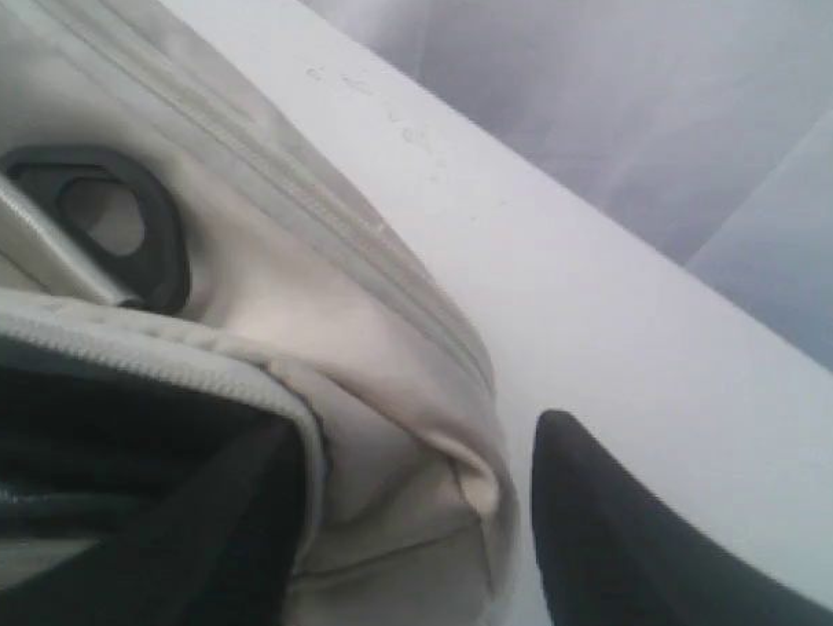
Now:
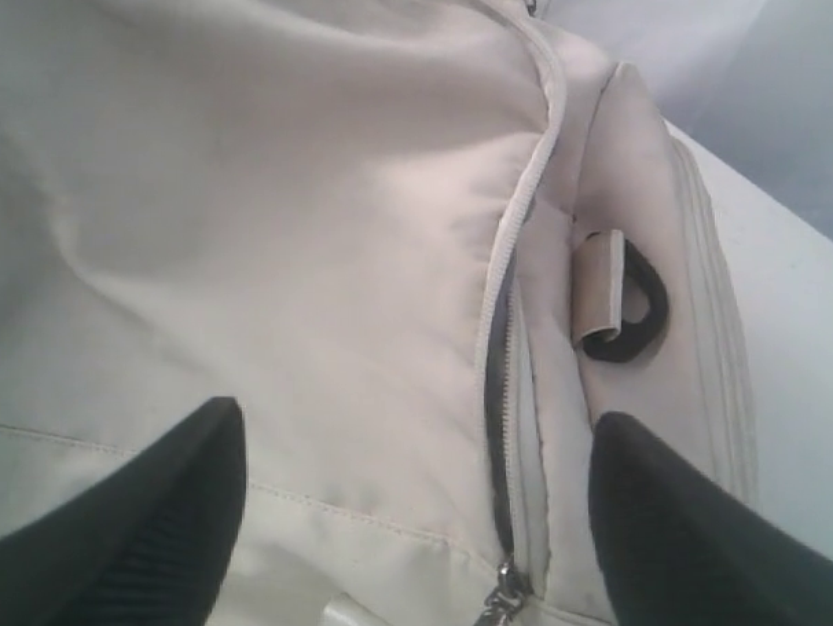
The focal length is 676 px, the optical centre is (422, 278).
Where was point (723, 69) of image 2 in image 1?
[436, 20]
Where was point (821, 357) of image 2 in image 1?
[519, 320]
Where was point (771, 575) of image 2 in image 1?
on the gripper
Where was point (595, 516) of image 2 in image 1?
on the gripper
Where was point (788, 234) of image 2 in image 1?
[489, 187]
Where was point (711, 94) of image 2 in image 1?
[429, 51]
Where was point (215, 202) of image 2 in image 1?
out of view
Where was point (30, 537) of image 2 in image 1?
on the gripper
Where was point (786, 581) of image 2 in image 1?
on the gripper
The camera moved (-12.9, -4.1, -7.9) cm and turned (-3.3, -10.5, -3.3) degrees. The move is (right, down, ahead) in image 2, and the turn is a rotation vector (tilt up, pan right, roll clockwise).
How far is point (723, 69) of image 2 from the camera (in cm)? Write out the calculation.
In image 1: (436, 20)
Lens distortion: small
Corrected for the turn = (436, 20) rotated by (3.3, 10.5, 3.3) degrees = (581, -27)
Parallax in x = 581 − 723 = -142 px
Pixels from centre = 581 − 422 = 159 px
Depth = (focal length × move right − pixels from centre × move ahead) ÷ parallax = (676 × (-12.9) − 159 × (-7.9)) ÷ (-142) = (-8720.4 − (-1256.1)) ÷ (-142) = -7464.3 ÷ (-142) = 52.6 cm
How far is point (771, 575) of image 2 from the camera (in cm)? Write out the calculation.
In image 1: it moves with the camera, so can't triangulate
Depth ≈ 7.2 cm
